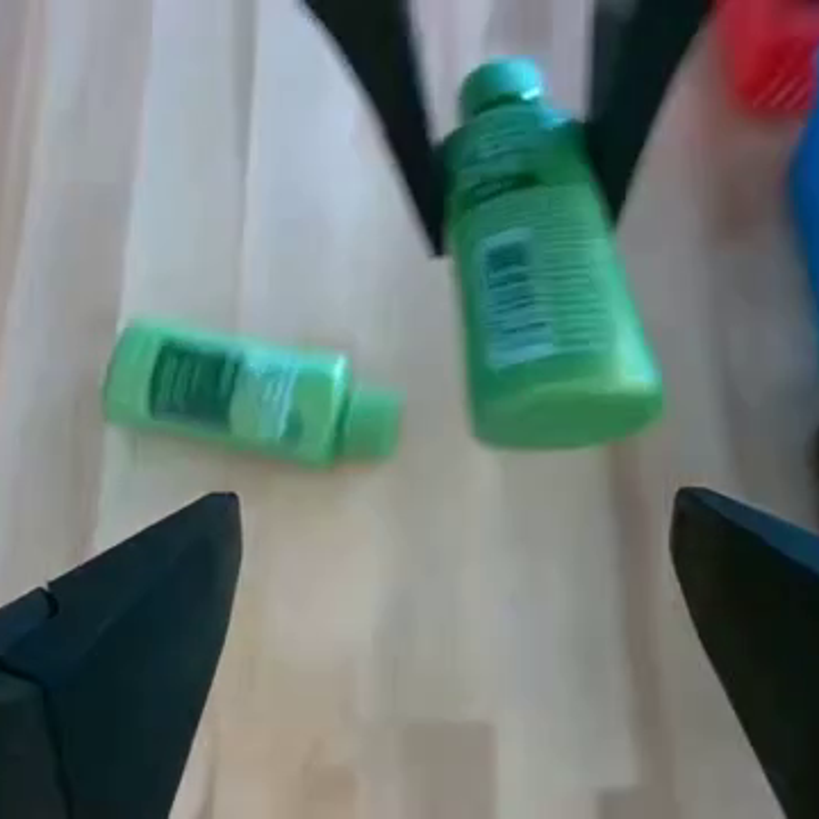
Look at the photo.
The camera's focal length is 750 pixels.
Q1. Would you mind estimating how wide the green Pert bottle seen at (x=560, y=362) is?
A1. 33 millimetres

Q2. At what distance from the camera does the green Pert bottle seen at (x=560, y=362) appear?
A2. 138 millimetres

